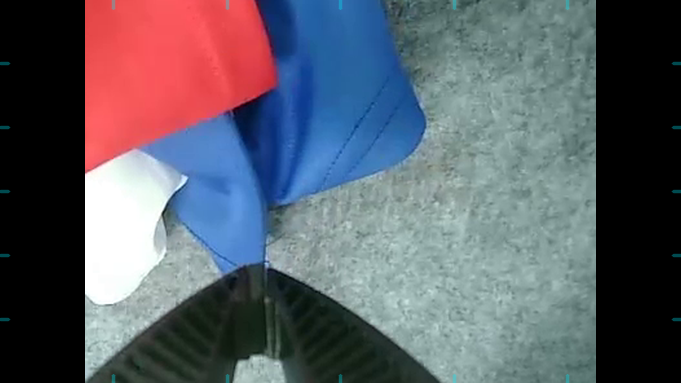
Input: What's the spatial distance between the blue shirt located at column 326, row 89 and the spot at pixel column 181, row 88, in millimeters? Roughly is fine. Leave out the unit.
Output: 45
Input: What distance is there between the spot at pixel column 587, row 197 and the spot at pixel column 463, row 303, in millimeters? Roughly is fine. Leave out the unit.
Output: 60
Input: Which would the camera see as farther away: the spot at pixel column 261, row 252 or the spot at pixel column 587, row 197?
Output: spot at pixel column 587, row 197
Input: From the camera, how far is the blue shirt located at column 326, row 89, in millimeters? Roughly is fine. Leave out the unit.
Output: 168
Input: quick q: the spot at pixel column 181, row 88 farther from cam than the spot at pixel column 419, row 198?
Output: No
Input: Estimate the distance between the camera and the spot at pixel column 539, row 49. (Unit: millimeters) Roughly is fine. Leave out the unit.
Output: 202
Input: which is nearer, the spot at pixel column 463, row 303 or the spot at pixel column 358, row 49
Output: spot at pixel column 358, row 49
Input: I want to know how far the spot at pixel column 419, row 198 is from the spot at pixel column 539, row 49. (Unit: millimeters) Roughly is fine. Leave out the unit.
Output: 65
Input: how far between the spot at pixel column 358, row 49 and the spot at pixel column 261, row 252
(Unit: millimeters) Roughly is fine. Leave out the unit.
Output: 68
